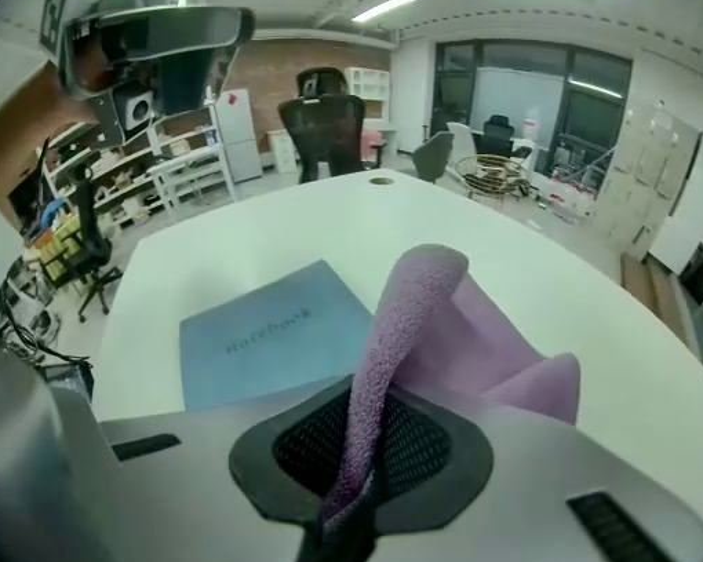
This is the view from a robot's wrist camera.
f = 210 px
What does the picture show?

A gripper is holding a purple cloth above a white table with a blue notebook on it, in an office or lab-like room.

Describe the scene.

A gripper holds a purple cloth over a white table, with a blue notebook lying beside it. Behind the table is a cluttered room with black office chairs, shelves, a white fridge-like cabinet and large dark windows. Part of another device hangs into view at the upper left.

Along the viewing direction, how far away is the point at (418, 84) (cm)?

roughly 305 centimetres

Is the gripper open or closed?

The gripper is closed on the purple cloth.

